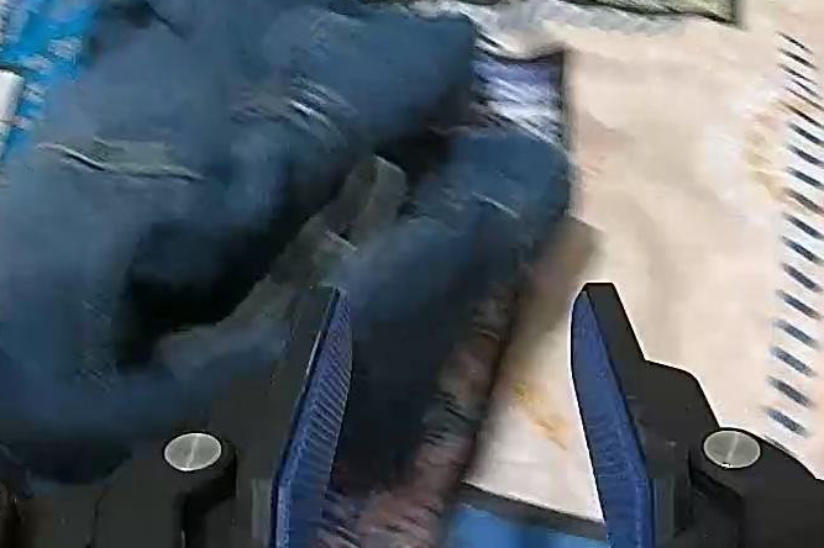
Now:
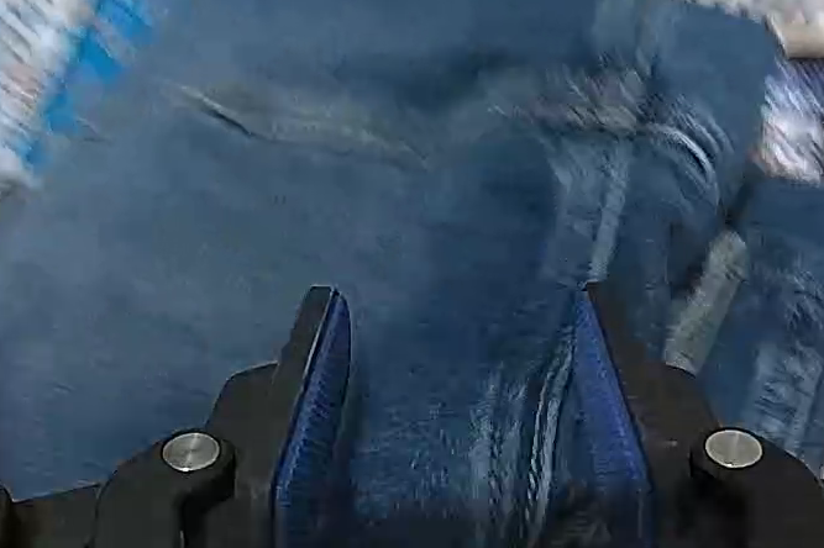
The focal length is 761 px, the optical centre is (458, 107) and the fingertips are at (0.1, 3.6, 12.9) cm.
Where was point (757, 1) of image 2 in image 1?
[501, 21]
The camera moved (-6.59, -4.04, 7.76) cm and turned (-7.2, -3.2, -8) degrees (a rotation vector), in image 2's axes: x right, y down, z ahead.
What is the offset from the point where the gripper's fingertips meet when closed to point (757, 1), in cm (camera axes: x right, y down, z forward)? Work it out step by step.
Match in image 1: (501, 21)
Lens distortion: too large to triangulate
Estimated depth ~ 27.2 cm
Right of the camera ~ 11.4 cm
Down from the camera ~ -4.0 cm
From the fingertips = (right, down, depth) - fingertips = (11.4, -4.0, 27.2) - (0.1, 3.6, 12.9) = (11.3, -7.6, 14.3) cm
Is that point where the fingertips would close? no
